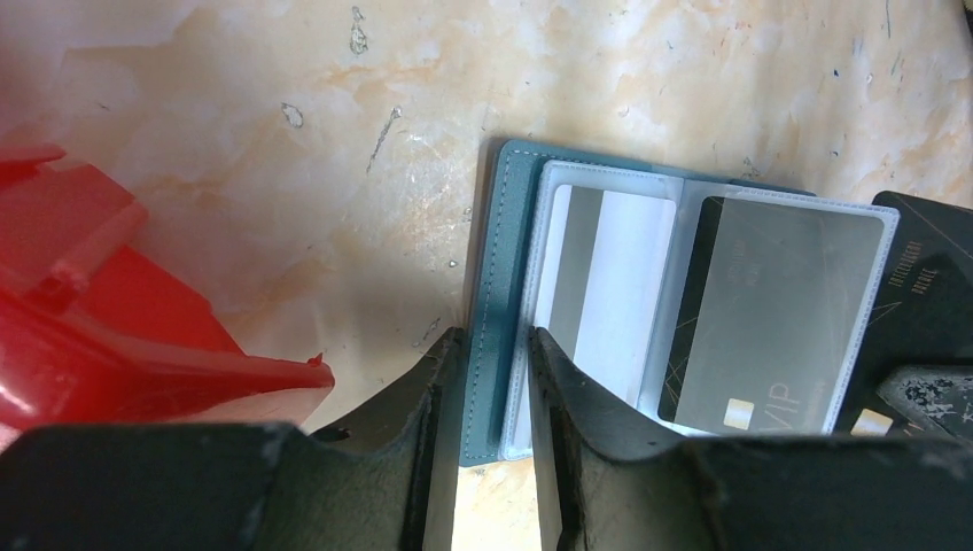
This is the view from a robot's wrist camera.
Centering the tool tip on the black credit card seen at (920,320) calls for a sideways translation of 13.3 centimeters right.
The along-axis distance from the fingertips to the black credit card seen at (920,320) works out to 0.7 centimeters.
